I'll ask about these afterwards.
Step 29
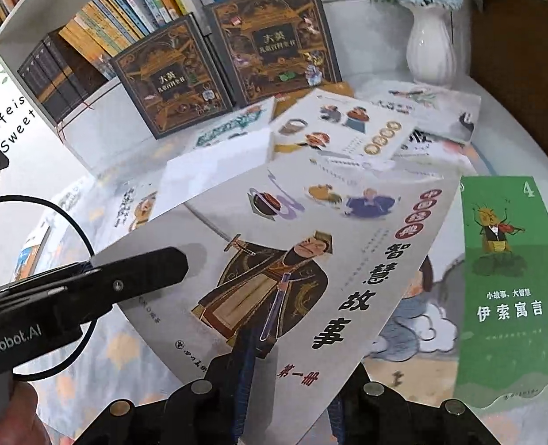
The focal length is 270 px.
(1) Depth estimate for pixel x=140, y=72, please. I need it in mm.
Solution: 450 mm
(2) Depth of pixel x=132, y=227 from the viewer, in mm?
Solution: 367 mm
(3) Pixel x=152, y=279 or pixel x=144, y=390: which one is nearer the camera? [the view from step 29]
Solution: pixel x=152, y=279
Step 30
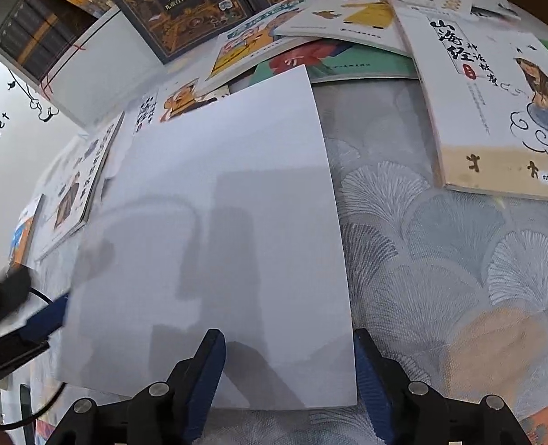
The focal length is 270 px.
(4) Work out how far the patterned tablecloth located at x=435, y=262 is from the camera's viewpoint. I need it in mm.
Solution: 113 mm
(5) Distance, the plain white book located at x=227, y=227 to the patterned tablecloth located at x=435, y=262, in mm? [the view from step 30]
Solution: 116 mm
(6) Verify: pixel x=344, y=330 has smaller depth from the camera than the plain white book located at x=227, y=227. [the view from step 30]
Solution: yes
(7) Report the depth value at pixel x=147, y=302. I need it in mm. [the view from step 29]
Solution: 146 mm
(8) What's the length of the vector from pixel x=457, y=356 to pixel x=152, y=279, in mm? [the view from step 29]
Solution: 201 mm
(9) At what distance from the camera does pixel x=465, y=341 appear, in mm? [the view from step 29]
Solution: 147 mm
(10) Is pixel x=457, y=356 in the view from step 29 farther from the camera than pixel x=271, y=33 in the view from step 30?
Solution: no
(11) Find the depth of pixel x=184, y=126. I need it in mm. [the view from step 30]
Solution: 237 mm
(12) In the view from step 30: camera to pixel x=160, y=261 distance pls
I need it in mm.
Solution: 173 mm
